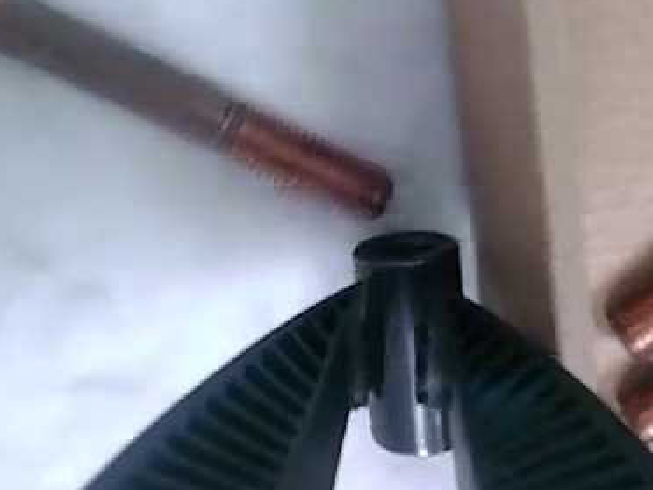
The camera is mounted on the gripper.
Input: Tell me the distance from the camera to point x=617, y=483. I need it in m.
Output: 0.086 meters
Input: how about point x=464, y=185, is it farther than 0.1 meters from the camera
Reply YES or NO.
Output: YES
Input: How far off is point x=390, y=278 from whoever took this picture? I need it in m.
Output: 0.118 meters
